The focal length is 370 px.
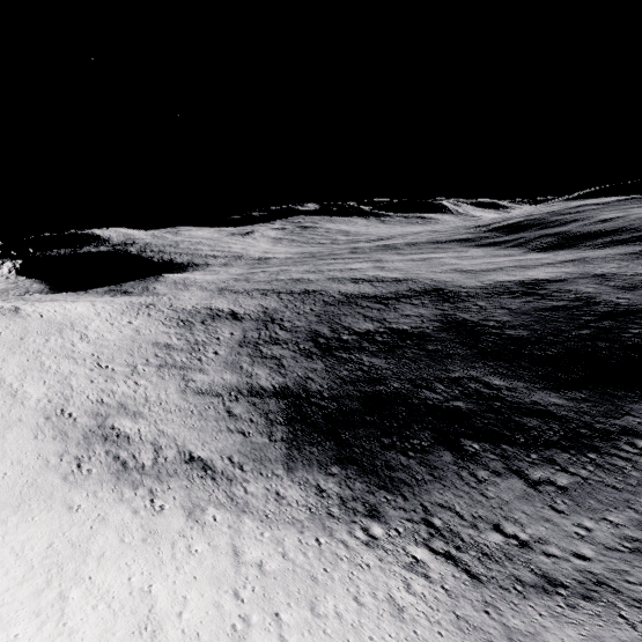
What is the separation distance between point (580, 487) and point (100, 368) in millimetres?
52107

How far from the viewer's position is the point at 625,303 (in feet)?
183

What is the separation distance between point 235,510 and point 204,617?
10.6 meters

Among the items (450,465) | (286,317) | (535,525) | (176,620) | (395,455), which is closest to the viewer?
(176,620)

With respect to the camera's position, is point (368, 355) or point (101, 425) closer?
point (101, 425)

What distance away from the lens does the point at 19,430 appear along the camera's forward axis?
111 feet

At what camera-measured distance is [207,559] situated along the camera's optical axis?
970 inches

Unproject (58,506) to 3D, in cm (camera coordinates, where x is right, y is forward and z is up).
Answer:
(-1987, 2735, -1399)

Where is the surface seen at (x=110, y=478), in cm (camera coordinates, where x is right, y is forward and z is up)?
(-1832, 3160, -1367)

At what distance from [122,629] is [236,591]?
6.17 metres

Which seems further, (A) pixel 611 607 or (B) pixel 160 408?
(B) pixel 160 408

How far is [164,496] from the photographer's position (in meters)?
31.1

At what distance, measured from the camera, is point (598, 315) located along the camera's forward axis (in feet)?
178

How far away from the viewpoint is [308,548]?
26438mm

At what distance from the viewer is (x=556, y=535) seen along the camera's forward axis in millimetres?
25354

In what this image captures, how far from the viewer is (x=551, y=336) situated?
5146 cm

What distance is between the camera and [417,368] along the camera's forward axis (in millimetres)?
49953

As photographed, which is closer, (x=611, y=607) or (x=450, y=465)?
(x=611, y=607)

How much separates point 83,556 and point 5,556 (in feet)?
14.1

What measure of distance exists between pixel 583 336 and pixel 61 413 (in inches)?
2461

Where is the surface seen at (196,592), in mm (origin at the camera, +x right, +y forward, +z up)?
(-7289, 21567, -15757)

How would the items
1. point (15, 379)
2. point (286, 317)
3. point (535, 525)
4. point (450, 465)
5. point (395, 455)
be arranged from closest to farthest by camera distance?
point (535, 525) < point (450, 465) < point (395, 455) < point (15, 379) < point (286, 317)

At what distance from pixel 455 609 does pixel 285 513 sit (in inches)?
539
